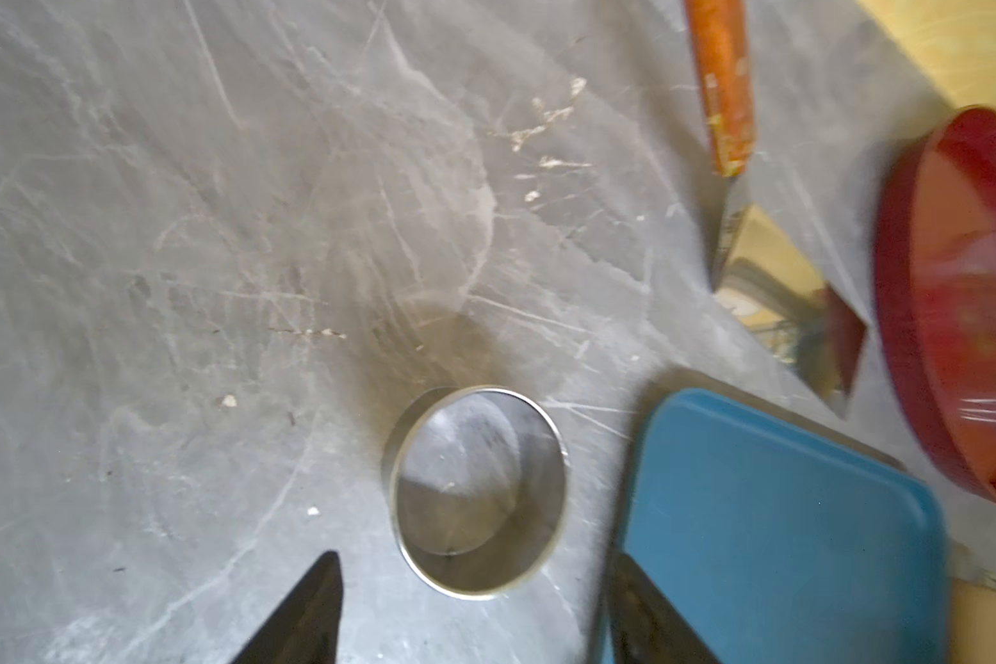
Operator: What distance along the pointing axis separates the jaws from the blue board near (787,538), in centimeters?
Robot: 11.0 centimeters forward.
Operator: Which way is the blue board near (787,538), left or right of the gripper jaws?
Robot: From what I can see, right.
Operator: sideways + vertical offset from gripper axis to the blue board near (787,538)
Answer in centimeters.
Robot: You'd move 18.6 centimeters right and 12.5 centimeters down.
